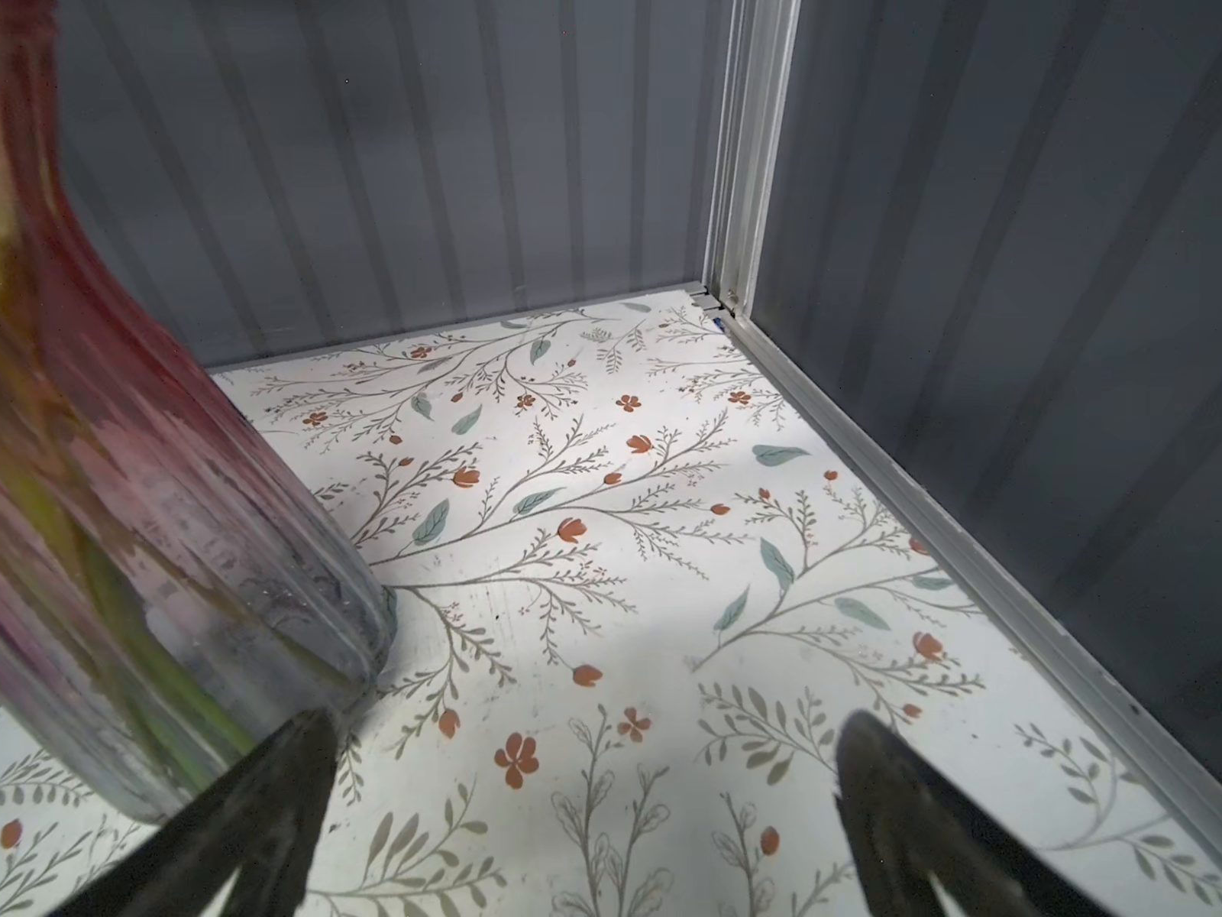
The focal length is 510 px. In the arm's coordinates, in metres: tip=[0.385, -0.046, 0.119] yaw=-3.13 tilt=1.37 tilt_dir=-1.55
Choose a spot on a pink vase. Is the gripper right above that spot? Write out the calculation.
Pink vase: pixel (111, 549)
Going straight down, the gripper lands at: (591, 906)
Gap right in the picture: about -0.111 m
Gap up in the picture: about 0.039 m
Picture right, in the arm's axes = (cos(yaw), sin(yaw)) = (cos(-3.13), sin(-3.13)) = (-1.000, -0.012)
Picture up, in the arm's axes = (-sin(yaw), cos(yaw)) = (0.012, -1.000)
Move = gap right * picture right + gap up * picture up = -0.111 * (-1.000, -0.012) + 0.039 * (0.012, -1.000) = (0.111, -0.038) m
Target = tip + move = (0.385, -0.046) + (0.111, -0.038) = (0.496, -0.084) m
Distance to move = sqrt(0.111^2 + (-0.038)^2) = 0.117 m
Lined up (within 0.02 m)? 0.117 >= 0.02, so no
